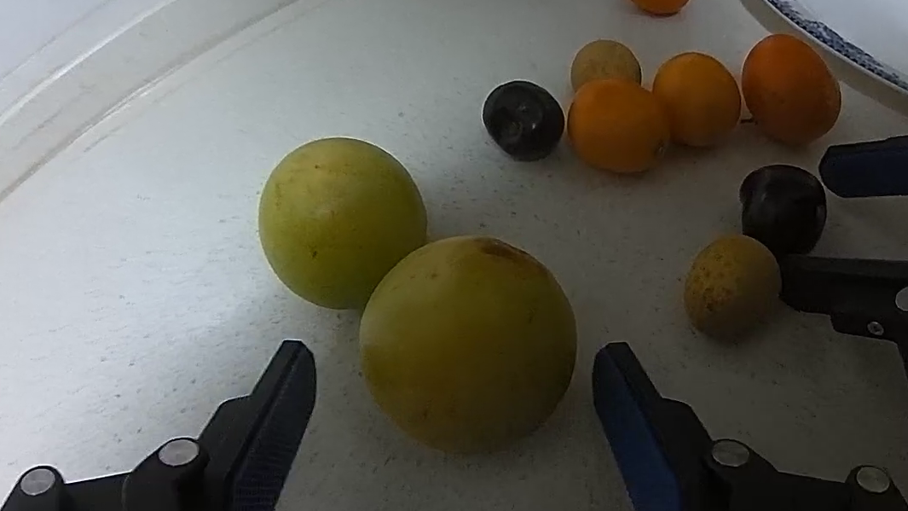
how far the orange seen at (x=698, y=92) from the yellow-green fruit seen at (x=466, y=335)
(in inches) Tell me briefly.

Around 4.6 inches, point to point.

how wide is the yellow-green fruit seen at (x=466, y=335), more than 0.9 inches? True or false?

true

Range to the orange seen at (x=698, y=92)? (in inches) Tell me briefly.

Roughly 6.1 inches from the viewpoint.

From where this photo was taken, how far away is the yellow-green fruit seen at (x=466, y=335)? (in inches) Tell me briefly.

3.7 inches or so.

